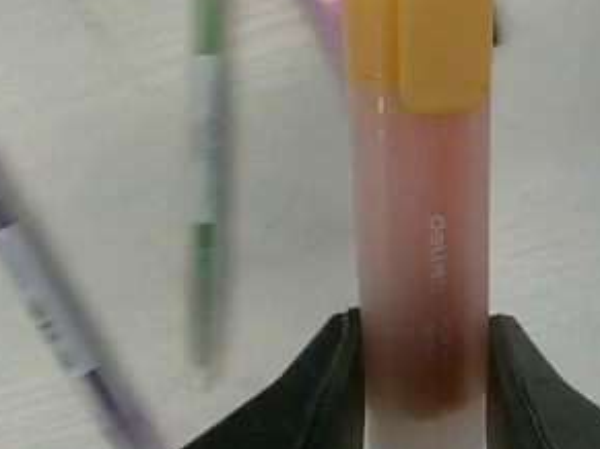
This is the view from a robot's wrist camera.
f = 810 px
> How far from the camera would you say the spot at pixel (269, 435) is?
Around 89 mm.
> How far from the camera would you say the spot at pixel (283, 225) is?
Around 250 mm.
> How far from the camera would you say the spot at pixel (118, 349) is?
Around 260 mm.
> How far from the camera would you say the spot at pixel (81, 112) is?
Around 247 mm.
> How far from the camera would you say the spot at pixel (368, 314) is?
Around 138 mm.
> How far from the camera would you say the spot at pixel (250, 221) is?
Around 250 mm.
